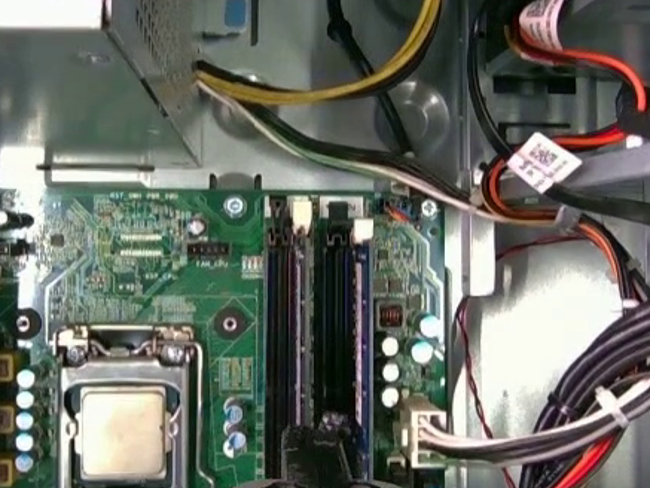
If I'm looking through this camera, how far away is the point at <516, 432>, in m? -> ~0.247 m
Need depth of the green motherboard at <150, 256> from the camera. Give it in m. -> ~0.213 m
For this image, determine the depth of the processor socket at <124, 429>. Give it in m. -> ~0.206 m
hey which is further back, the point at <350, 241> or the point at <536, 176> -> the point at <350, 241>
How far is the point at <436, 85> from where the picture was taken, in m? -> ~0.236 m
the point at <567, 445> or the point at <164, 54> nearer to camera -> the point at <164, 54>
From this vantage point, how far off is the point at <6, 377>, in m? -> ~0.198 m
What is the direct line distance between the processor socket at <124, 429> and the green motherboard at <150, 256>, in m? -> ~0.062 m
